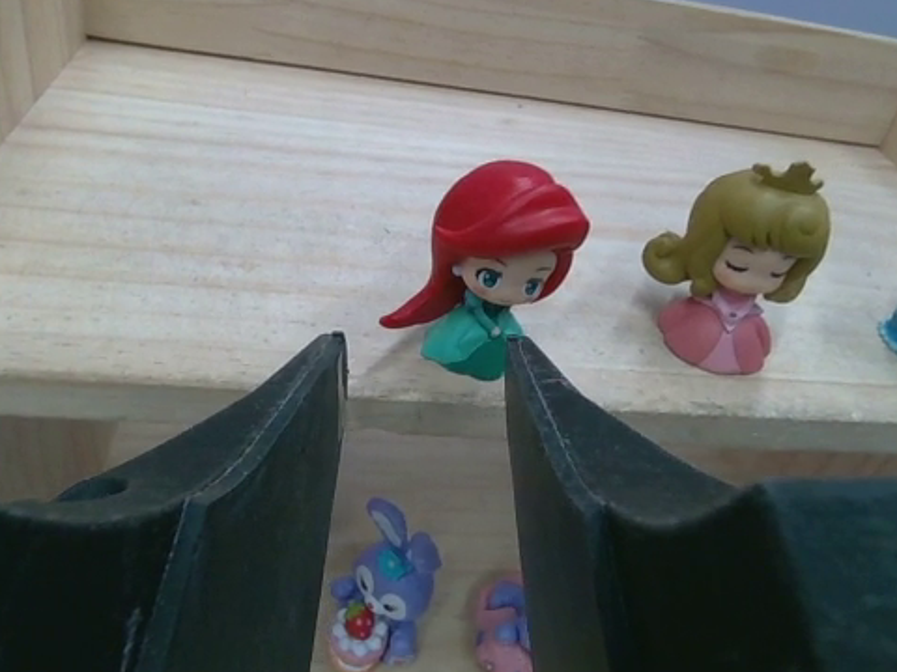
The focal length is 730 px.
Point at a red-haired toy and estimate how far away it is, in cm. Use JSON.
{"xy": [511, 228], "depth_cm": 16.0}
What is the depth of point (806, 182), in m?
0.181
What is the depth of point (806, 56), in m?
0.335
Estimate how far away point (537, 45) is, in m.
0.319
